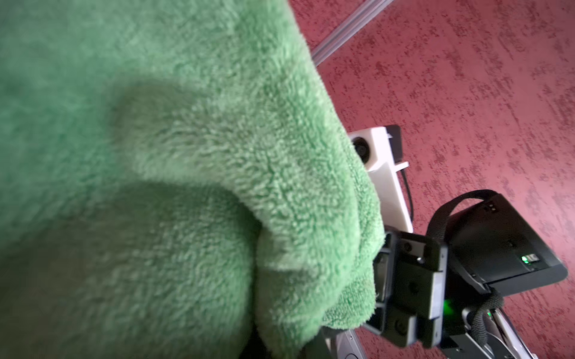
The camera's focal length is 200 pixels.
Operator: Give me the direct distance from pixel [64, 203] to pixel [501, 51]. Report lengths in centimeters. Round it.
Robot: About 73 cm.
Operator: Give me the depth of pixel [287, 240]. Report lengths in centimeters. Round it.
Robot: Maybe 5 cm.
Operator: Which is nearest the camera out of pixel [436, 174] and pixel [296, 109]?
Robot: Pixel [296, 109].
Operator: Need depth of pixel [409, 31] from the camera. Report lengths in centimeters. Round it.
Robot: Estimated at 53 cm.
